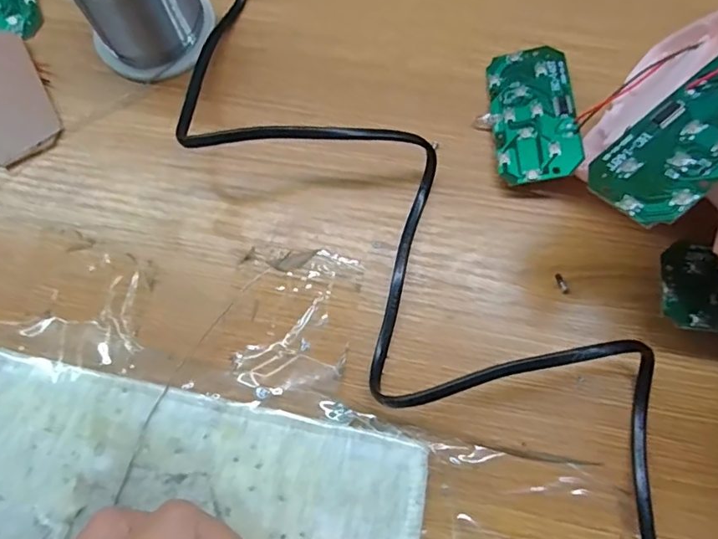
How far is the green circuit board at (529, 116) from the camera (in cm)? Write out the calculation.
Edge pixels: (519, 51), (545, 182)
Actual size: about 6.3 cm
Apparent size = sqrt((545 - 519)^2 + (182 - 51)^2) = 134 px
Focal length: about 550 px
Depth = focal length * actual size / apparent size = 550 * 6.3 / 134 = 25.9 cm
